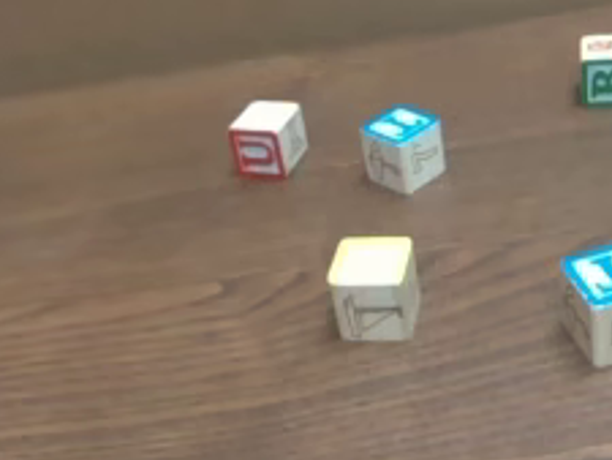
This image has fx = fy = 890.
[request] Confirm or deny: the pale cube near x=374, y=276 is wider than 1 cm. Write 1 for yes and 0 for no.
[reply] 1
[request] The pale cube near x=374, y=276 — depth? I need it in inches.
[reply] 13.3 in
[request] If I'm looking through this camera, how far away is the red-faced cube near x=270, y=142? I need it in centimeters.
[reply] 45.9 cm
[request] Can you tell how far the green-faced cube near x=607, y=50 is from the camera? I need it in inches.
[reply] 18.6 in
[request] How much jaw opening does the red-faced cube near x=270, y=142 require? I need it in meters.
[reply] 0.040 m
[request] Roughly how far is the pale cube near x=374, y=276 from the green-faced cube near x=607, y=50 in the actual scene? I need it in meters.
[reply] 0.211 m
